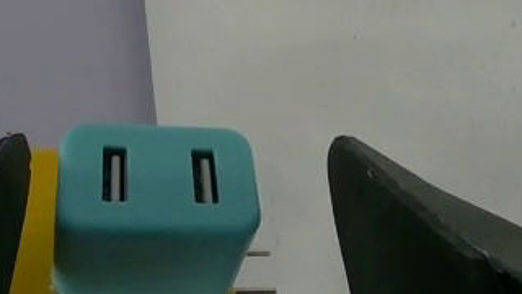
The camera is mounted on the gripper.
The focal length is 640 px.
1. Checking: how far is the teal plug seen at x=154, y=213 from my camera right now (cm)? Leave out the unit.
12.0
